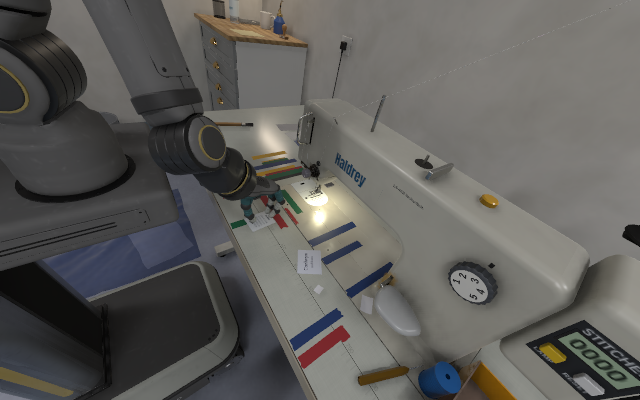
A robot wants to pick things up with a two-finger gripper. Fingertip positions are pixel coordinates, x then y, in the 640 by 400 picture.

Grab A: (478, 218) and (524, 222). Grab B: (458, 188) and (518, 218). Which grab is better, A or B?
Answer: B

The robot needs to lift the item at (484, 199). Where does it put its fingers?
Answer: [[470, 191], [506, 213]]

